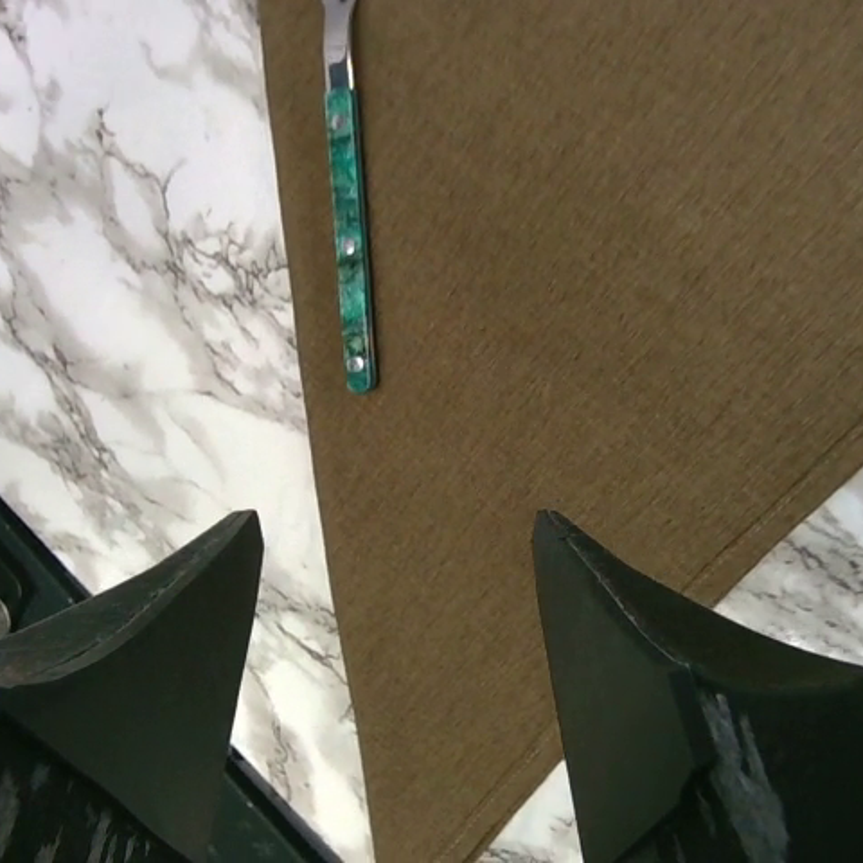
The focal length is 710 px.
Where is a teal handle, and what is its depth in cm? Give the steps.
Position in the image: (349, 202)
Endpoints: (340, 88), (362, 393)
Size in the image = √((362 − 340)² + (393 − 88)²) = 306 px
Real size ≈ 11.6 cm
Distance from the camera = focal length × real size ÷ size in the image = 710 × 11.6 ÷ 306 = 26.9 cm
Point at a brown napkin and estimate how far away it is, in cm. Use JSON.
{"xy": [684, 234], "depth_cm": 23.2}
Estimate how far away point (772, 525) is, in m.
0.232
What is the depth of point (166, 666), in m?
0.092
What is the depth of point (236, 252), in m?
0.310
